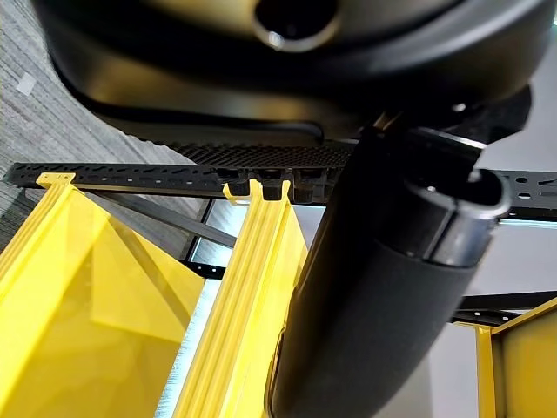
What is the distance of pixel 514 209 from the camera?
0.862 ft

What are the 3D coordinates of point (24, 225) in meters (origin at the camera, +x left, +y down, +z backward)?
(0.427, 0.008, -0.420)

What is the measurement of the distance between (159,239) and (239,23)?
0.914 m

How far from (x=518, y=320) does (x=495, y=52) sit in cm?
61.1

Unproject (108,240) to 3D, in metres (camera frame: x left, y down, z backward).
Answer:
(0.356, 0.040, -0.517)

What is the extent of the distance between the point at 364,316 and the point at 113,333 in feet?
2.119

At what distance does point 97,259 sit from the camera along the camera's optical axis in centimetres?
50.0

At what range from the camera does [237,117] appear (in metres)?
0.056

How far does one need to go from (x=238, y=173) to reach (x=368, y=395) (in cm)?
11.9

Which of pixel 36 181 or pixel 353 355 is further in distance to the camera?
pixel 36 181

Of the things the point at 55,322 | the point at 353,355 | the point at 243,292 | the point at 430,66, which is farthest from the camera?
the point at 55,322

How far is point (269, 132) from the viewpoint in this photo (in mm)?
60

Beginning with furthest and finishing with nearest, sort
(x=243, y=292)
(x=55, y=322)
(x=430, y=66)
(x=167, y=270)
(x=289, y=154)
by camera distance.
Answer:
(x=167, y=270) > (x=55, y=322) > (x=243, y=292) > (x=289, y=154) > (x=430, y=66)

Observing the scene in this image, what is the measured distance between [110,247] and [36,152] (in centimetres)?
28.6

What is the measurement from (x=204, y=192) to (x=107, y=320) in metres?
0.375

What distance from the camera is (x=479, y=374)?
503 millimetres

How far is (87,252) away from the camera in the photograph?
48.4 centimetres

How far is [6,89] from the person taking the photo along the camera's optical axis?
50.7 cm

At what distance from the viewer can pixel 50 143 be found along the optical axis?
1.939ft

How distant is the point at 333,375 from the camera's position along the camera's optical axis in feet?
0.228

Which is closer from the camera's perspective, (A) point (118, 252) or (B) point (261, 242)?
(B) point (261, 242)

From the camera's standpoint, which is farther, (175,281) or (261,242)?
(175,281)

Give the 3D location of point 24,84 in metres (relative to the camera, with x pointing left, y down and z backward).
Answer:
(0.550, -0.283, -0.534)
